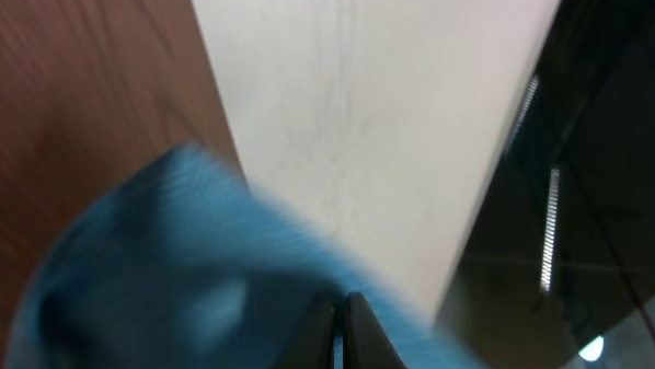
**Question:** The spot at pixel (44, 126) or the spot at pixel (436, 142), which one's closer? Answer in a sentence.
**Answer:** That's the spot at pixel (44, 126).

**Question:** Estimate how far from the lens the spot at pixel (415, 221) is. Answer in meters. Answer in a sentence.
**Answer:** It's roughly 0.614 m from the lens.

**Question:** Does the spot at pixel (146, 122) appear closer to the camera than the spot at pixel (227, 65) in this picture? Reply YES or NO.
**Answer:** YES.

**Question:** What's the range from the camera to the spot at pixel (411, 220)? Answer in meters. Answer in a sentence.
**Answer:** The camera is 0.614 m from the spot at pixel (411, 220).

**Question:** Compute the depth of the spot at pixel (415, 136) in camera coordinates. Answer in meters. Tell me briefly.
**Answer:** Estimated at 0.484 m.

